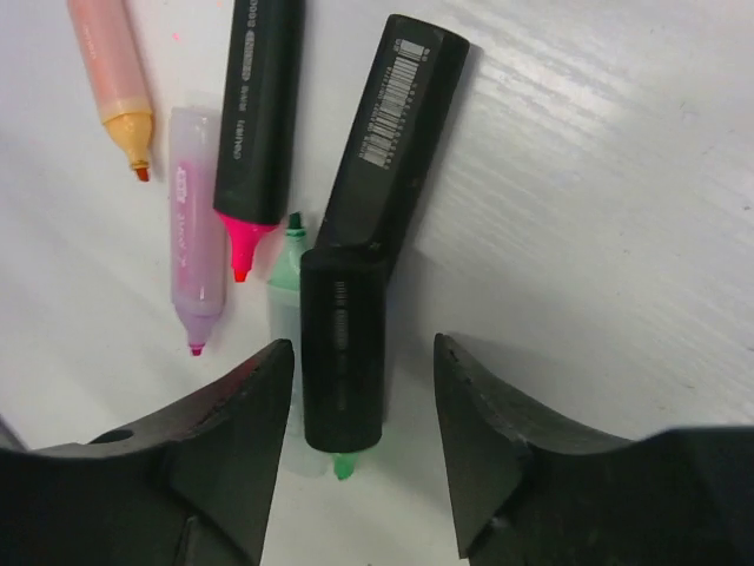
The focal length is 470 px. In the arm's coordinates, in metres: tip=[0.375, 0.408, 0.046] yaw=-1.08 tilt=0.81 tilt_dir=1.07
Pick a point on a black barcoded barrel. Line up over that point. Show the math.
Black barcoded barrel: pixel (395, 130)
Spot straight below the gripper: (362, 346)
Gap right in the picture: about 0.014 m
Gap up in the picture: about 0.065 m
Picture right, in the arm's axes = (cos(yaw), sin(yaw)) = (cos(-1.08), sin(-1.08)) = (0.471, -0.882)
Picture up, in the arm's axes = (-sin(yaw), cos(yaw)) = (0.882, 0.471)
Move = gap right * picture right + gap up * picture up = 0.014 * (0.471, -0.882) + 0.065 * (0.882, 0.471) = (0.064, 0.018) m
New position = tip + move = (0.375, 0.408) + (0.064, 0.018) = (0.439, 0.426) m
Length of the move = sqrt(0.064^2 + 0.018^2) = 0.066 m
Lined up to begin with (within 0.02 m)? 0.066 >= 0.02, so no
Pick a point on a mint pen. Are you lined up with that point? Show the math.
Mint pen: pixel (283, 277)
Spot straight below the gripper: (362, 346)
Gap right in the picture: about -0.032 m
Gap up in the picture: about 0.019 m
Picture right, in the arm's axes = (cos(yaw), sin(yaw)) = (cos(-1.08), sin(-1.08)) = (0.471, -0.882)
Picture up, in the arm's axes = (-sin(yaw), cos(yaw)) = (0.882, 0.471)
Move = gap right * picture right + gap up * picture up = -0.032 * (0.471, -0.882) + 0.019 * (0.882, 0.471) = (0.002, 0.037) m
New position = tip + move = (0.375, 0.408) + (0.002, 0.037) = (0.377, 0.445) m
Length of the move = sqrt(0.002^2 + 0.037^2) = 0.037 m
Lined up (within 0.02 m)? 0.037 >= 0.02, so no
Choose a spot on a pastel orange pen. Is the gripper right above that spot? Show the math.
Pastel orange pen: pixel (112, 71)
Spot straight below the gripper: (362, 346)
Gap right in the picture: about -0.108 m
Gap up in the picture: about 0.094 m
Picture right, in the arm's axes = (cos(yaw), sin(yaw)) = (cos(-1.08), sin(-1.08)) = (0.471, -0.882)
Picture up, in the arm's axes = (-sin(yaw), cos(yaw)) = (0.882, 0.471)
Move = gap right * picture right + gap up * picture up = -0.108 * (0.471, -0.882) + 0.094 * (0.882, 0.471) = (0.032, 0.140) m
New position = tip + move = (0.375, 0.408) + (0.032, 0.140) = (0.407, 0.548) m
Length of the move = sqrt(0.032^2 + 0.140^2) = 0.144 m
Lined up (within 0.02 m)? 0.144 >= 0.02, so no
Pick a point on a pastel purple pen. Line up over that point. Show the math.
Pastel purple pen: pixel (194, 248)
Spot straight below the gripper: (362, 346)
Gap right in the picture: about -0.074 m
Gap up in the picture: about 0.027 m
Picture right, in the arm's axes = (cos(yaw), sin(yaw)) = (cos(-1.08), sin(-1.08)) = (0.471, -0.882)
Picture up, in the arm's axes = (-sin(yaw), cos(yaw)) = (0.882, 0.471)
Move = gap right * picture right + gap up * picture up = -0.074 * (0.471, -0.882) + 0.027 * (0.882, 0.471) = (-0.011, 0.078) m
New position = tip + move = (0.375, 0.408) + (-0.011, 0.078) = (0.364, 0.486) m
Length of the move = sqrt((-0.011)^2 + 0.078^2) = 0.079 m
Lined up to begin with (within 0.02 m)? 0.079 >= 0.02, so no
